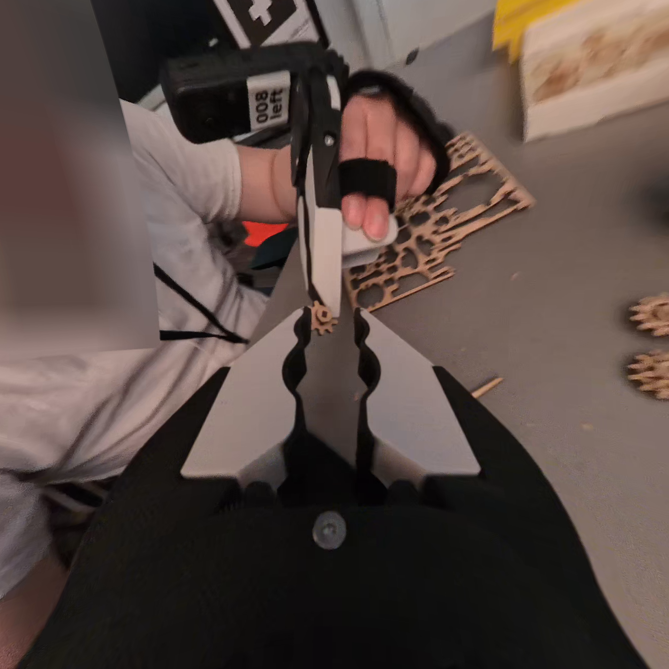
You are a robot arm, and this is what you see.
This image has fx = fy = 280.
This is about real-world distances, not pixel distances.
### Quick check: how far is the point at [435, 255] from the point at [329, 360]? Reply in plain English.
The straight-line distance between the point at [435, 255] and the point at [329, 360] is 14.2 centimeters.

### i need the depth for the point at [250, 255]
Reply in plain English.
Along the camera's viewing axis, the point at [250, 255] is 200.8 centimeters out.

### How far from the camera would you say the point at [329, 360] is? Reply in plain English.
The camera is separated from the point at [329, 360] by 27.3 centimeters.

### How far is the point at [641, 650] from me, looking through this camera? Reply in plain English.
The point at [641, 650] lies at roughly 11.6 centimeters from the camera.

### How far does the point at [351, 587] sit from the point at [250, 255]? Reply in plain English.
Measured in 3D, the distance from the point at [250, 255] to the point at [351, 587] is 214.2 centimeters.

### Camera-to-point at [366, 44] range? Reply in plain English.
In camera coordinates, the point at [366, 44] has a depth of 206.1 centimeters.

### Tell me which of the point at [351, 587] and the point at [136, 97] is more distant from the lens. Reply in plain English.
When the point at [351, 587] and the point at [136, 97] are compared by camera distance, the farther is the point at [136, 97].

